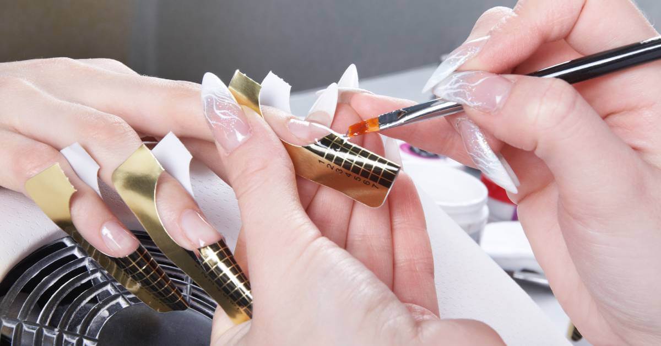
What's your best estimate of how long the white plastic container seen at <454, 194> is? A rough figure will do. 4 centimeters
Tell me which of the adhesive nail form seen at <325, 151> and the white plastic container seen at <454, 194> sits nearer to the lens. The adhesive nail form
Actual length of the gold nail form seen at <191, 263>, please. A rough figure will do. 6 centimeters
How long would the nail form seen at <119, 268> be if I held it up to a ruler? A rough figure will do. 6 centimeters
